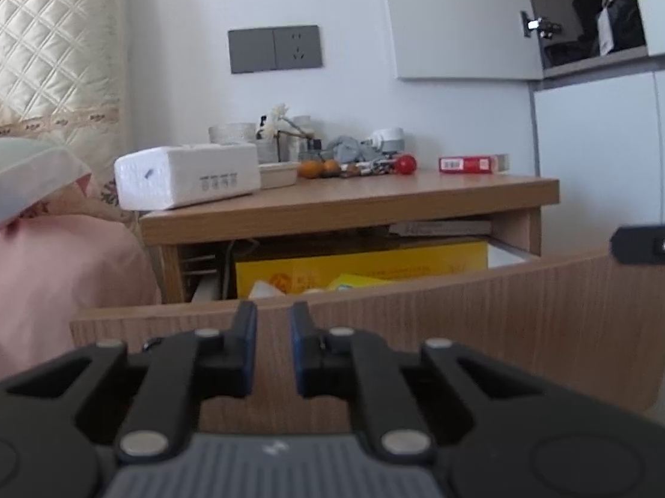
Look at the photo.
Pushing the yellow box at x=361, y=269 to the grey wall socket moves it, in depth from the camera, farther
Along the camera's depth axis, the wooden nightstand drawer at x=493, y=314 relative to the grey wall socket is closer.
direction to move the wooden nightstand drawer at x=493, y=314 to reach the white tissue box at x=187, y=176, left or right: left
